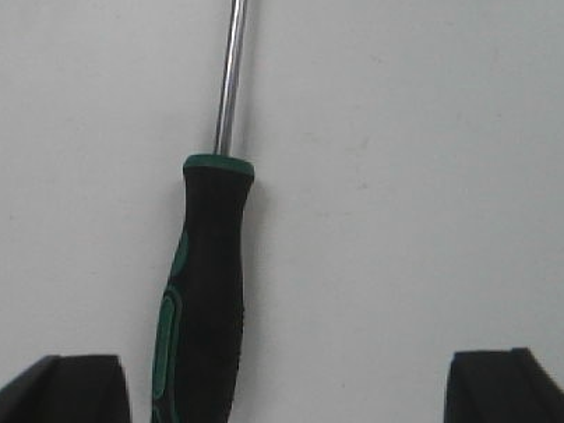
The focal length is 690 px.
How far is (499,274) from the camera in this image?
25.6 cm

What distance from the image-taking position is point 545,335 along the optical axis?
25.2 centimetres

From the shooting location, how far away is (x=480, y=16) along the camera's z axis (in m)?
0.266

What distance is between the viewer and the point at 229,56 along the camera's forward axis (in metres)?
0.270

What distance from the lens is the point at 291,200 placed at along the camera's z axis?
0.267 metres

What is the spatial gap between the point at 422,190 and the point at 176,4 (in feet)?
0.405

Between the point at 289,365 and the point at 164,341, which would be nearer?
the point at 164,341

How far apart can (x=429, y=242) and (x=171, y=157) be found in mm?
106

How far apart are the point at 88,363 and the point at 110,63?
199 millimetres

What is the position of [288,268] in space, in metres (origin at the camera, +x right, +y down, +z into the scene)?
(0.002, 0.022, 0.265)

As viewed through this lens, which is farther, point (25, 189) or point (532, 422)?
point (25, 189)

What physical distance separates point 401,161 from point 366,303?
0.056 metres

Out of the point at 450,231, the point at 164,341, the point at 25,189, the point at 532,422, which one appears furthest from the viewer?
the point at 25,189

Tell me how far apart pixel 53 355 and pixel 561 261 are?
19.6 centimetres

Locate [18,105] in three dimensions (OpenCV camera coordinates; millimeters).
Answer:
(-107, -43, 284)

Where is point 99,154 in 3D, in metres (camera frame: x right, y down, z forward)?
(-0.073, -0.023, 0.278)

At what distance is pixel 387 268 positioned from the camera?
0.855 feet

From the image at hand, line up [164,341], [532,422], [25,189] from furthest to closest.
[25,189] → [164,341] → [532,422]

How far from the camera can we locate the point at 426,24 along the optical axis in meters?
0.268

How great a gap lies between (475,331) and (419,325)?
0.020 m

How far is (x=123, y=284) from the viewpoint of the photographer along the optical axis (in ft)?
0.893

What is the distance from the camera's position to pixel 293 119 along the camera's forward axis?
27.0 centimetres
